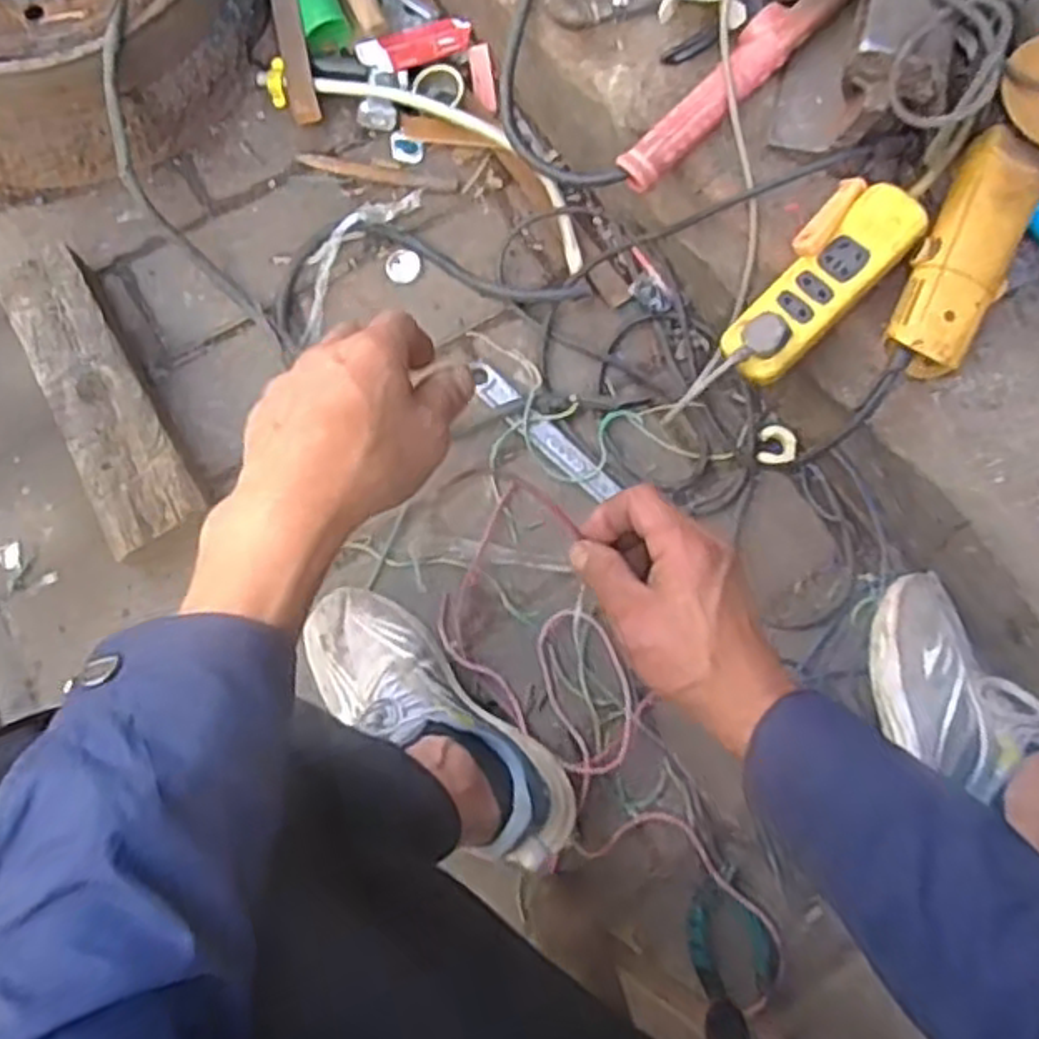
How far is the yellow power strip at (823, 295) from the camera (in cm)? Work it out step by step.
Edges: (732, 363), (904, 190)
Actual size: about 20.0 cm
Apparent size = sqrt((904 - 732)^2 + (363 - 190)^2) = 244 px
Focal length: about 960 px
Depth = focal length * actual size / apparent size = 960 * 20.0 / 244 = 78.7 cm
